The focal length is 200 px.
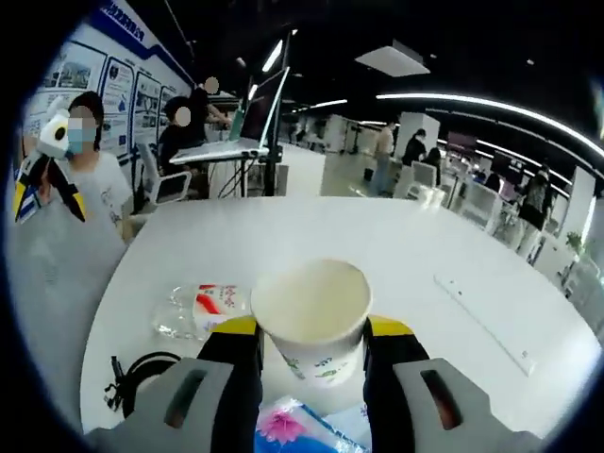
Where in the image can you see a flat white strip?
[483, 308]

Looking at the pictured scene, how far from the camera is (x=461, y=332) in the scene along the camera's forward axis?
206mm

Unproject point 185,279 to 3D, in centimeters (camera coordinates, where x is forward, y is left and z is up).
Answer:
(24.7, 18.7, -7.3)

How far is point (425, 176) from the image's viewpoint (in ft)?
7.692

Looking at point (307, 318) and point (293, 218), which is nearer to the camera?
point (307, 318)

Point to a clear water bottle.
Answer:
(196, 309)

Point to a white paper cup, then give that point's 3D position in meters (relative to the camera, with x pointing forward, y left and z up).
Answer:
[310, 312], at (0.091, 0.000, -0.040)

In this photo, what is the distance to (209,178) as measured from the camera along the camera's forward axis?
167.0 centimetres

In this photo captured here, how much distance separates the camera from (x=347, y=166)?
4916mm

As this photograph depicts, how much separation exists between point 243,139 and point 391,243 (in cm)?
59.3

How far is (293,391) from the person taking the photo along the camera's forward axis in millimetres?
142

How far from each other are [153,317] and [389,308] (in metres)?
0.320

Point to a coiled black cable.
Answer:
[142, 373]

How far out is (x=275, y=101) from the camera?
0.423 m

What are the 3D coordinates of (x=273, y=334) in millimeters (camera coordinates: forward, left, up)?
(80, 17, -47)

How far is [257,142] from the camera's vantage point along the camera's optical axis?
0.487 metres

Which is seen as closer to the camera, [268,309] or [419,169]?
[268,309]

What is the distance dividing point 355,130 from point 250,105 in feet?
16.358

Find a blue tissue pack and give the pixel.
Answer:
(294,429)

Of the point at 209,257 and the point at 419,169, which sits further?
the point at 419,169

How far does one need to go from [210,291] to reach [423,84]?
189.35 inches

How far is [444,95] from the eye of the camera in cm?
267.5
